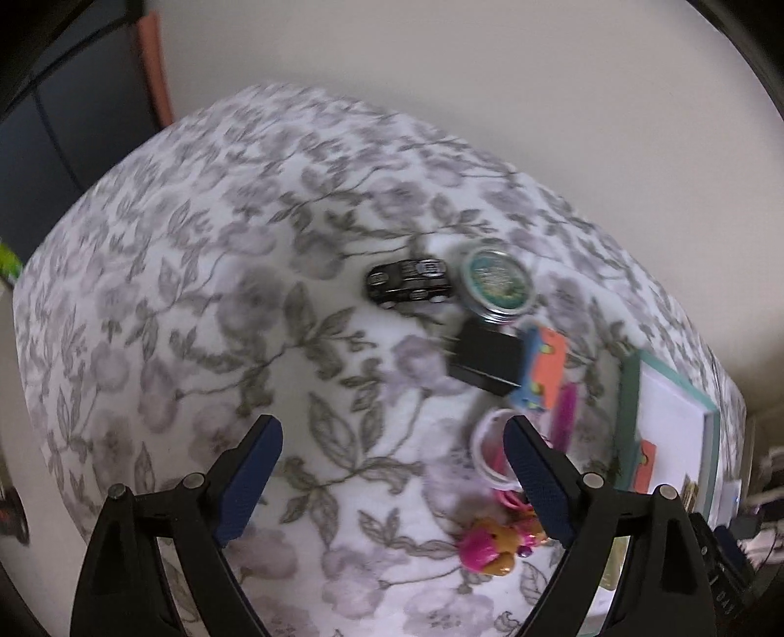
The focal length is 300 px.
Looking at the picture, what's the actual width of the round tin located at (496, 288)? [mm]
66 mm
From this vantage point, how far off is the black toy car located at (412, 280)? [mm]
230 mm
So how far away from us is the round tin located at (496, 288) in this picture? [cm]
23.3 cm
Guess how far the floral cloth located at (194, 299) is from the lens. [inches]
8.9 in
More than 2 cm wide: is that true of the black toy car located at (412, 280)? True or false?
true
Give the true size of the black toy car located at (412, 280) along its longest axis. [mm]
66 mm
